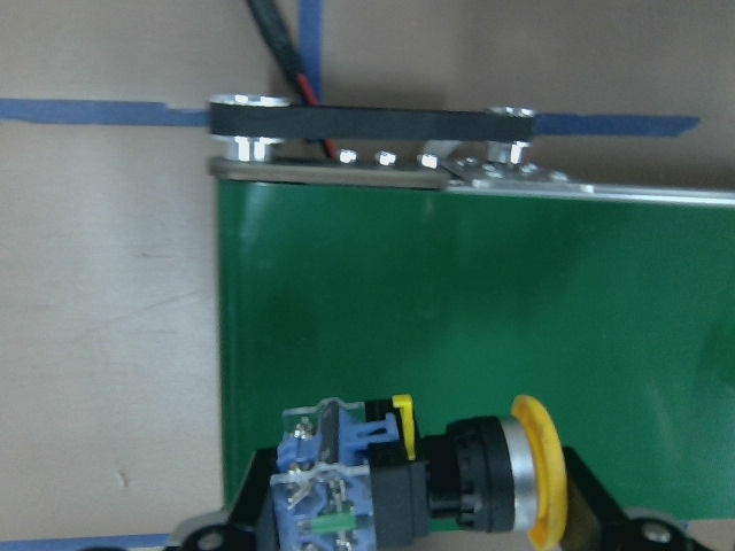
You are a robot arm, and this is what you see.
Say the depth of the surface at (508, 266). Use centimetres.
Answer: About 20 cm.
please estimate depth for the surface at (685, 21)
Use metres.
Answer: It's roughly 0.24 m from the lens.
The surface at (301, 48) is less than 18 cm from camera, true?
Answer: No
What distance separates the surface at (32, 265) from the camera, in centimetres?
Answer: I'd say 25 cm.
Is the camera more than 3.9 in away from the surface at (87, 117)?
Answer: Yes
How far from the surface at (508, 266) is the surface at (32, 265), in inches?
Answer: Close to 8 in.
